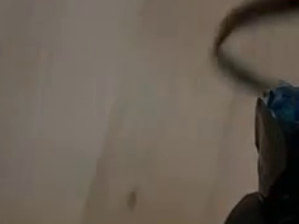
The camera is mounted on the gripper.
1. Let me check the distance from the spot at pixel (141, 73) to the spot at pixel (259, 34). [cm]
5
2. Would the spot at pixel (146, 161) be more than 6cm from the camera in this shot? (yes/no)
yes
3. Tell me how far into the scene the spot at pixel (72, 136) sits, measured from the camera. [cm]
16
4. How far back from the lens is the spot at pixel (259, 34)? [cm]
17
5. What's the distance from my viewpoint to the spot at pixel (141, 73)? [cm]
16
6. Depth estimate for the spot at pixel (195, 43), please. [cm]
17
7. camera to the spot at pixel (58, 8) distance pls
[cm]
16
